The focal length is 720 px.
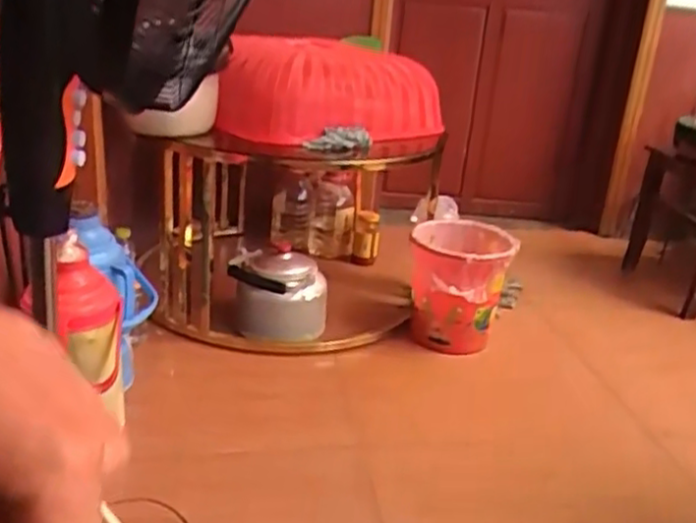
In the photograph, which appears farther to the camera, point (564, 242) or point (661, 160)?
point (564, 242)

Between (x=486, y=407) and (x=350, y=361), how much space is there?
325 mm

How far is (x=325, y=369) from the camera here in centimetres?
154.6

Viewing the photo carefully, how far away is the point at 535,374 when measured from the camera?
58.80 inches

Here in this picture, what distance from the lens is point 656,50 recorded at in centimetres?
235.9

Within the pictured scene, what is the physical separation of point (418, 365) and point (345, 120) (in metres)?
0.55

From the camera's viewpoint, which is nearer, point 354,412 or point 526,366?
point 354,412

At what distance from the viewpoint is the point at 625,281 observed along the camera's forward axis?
6.707 feet

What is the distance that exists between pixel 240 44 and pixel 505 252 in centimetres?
75.7

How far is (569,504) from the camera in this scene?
1.20 m

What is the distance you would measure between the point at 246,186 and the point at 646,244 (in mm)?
1283

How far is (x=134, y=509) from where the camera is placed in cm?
107.4

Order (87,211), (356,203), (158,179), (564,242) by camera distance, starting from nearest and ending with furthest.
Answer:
(87,211) → (158,179) → (356,203) → (564,242)

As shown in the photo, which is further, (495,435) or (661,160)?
(661,160)

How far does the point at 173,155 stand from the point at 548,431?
0.91 m

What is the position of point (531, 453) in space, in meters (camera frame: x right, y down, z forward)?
(0.329, 0.345, 1.291)

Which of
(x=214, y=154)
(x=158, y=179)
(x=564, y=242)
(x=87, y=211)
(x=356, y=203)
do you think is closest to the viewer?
(x=87, y=211)

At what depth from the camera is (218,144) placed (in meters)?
1.48

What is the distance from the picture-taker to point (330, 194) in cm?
205.9

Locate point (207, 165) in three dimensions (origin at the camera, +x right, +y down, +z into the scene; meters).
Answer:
(-0.282, -0.193, 1.449)

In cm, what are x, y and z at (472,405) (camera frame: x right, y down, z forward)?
(24.0, 27.8, 138.9)

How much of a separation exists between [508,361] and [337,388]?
1.258 ft

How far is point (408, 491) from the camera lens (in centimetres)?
117.7
